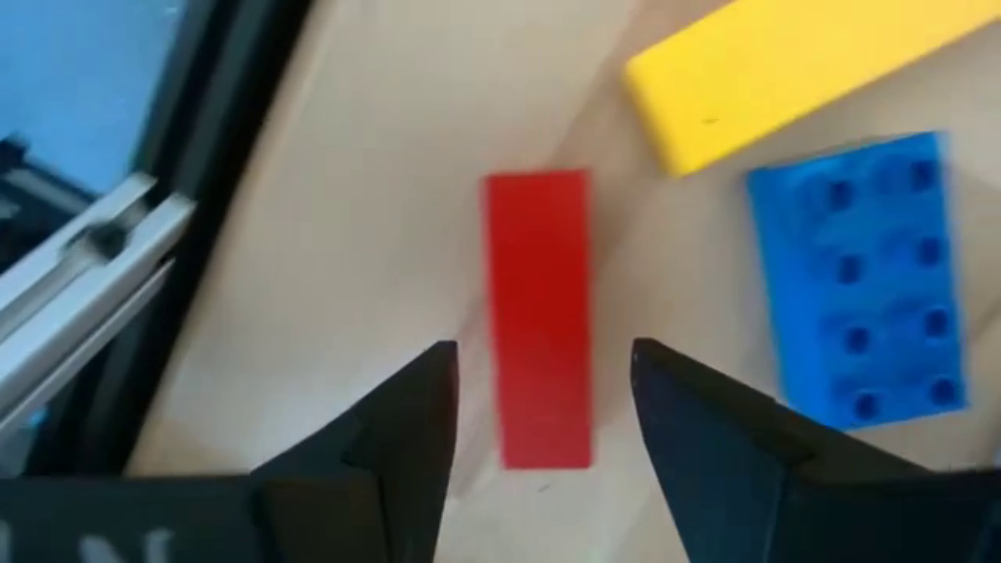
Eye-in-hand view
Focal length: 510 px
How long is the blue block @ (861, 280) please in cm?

Estimated 6.1 centimetres.

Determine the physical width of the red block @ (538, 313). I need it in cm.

About 2.2 centimetres.

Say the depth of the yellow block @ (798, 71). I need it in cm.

10.0 centimetres.

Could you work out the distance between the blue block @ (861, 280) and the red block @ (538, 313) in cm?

They're about 7.0 centimetres apart.

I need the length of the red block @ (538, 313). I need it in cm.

Probably 7.1 centimetres.

